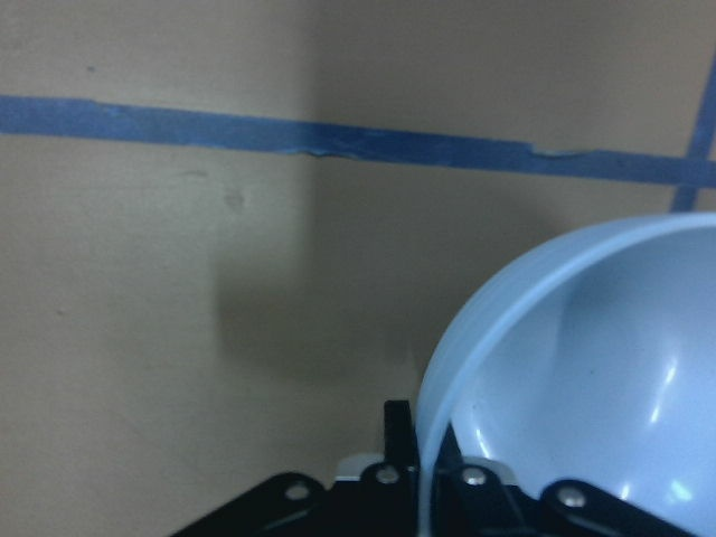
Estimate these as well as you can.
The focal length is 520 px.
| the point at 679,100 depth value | 189mm |
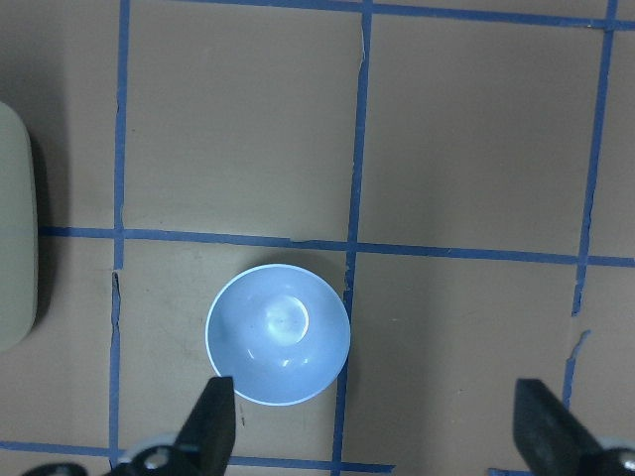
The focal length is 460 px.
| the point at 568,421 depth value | 118mm |
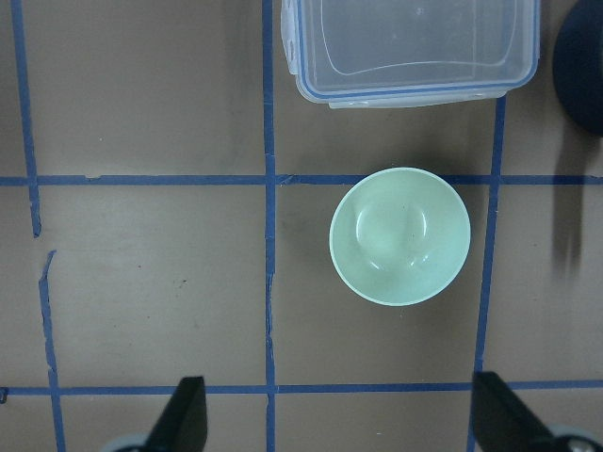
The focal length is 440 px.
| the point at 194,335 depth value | 491mm |
